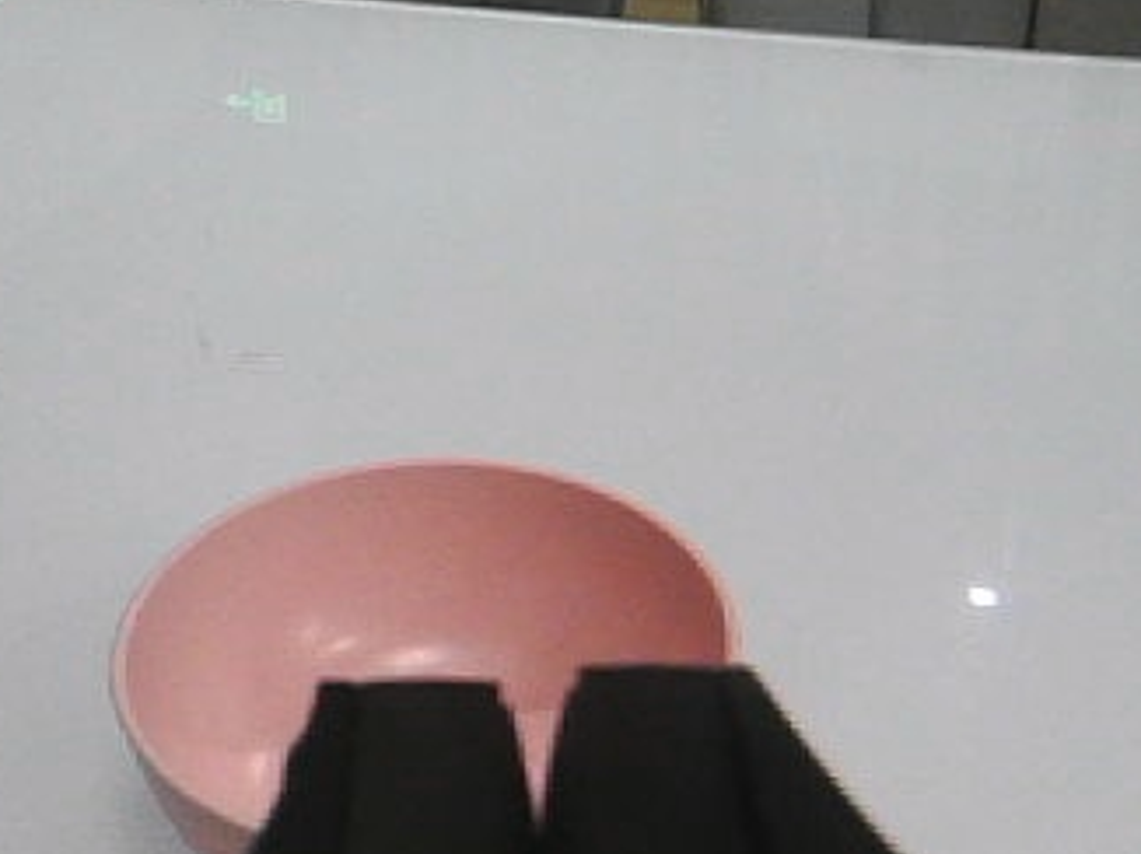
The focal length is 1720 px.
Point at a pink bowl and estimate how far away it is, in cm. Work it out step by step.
Position in the image: (404, 568)
Opposite edges: (119, 715), (701, 560)
Apparent size = √((701 − 119)² + (715 − 560)²) = 602 px
Real size ≈ 13.8 cm
Depth = focal length × real size ÷ apparent size = 1720 × 13.8 ÷ 602 = 39.4 cm
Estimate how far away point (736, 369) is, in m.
0.592
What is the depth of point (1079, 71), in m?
0.842
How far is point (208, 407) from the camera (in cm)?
56.9
